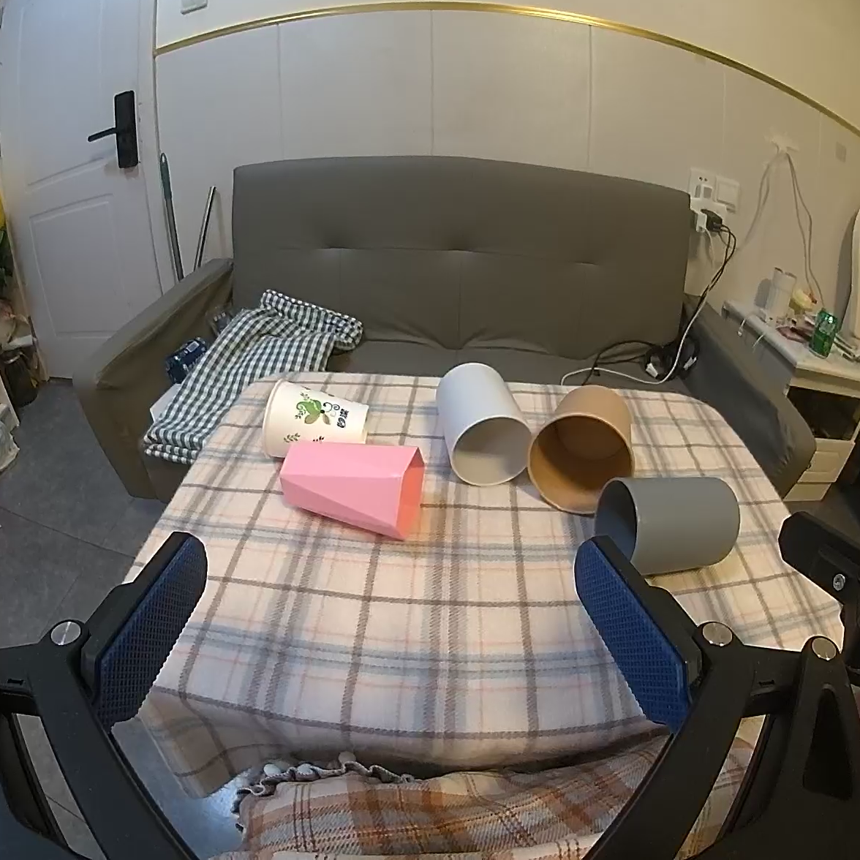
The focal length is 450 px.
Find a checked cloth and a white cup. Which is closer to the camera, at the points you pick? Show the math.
Checked cloth: pixel (286, 333), depth ≈ 97.2 cm
White cup: pixel (472, 389), depth ≈ 37.5 cm
Compare the depths: 37.5 < 97.2
Answer: white cup
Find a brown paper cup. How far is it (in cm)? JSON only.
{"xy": [578, 452], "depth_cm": 38.2}
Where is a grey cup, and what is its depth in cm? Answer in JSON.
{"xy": [671, 524], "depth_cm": 24.4}
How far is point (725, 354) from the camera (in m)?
0.758
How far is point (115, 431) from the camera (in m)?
0.760
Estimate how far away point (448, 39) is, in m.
0.806
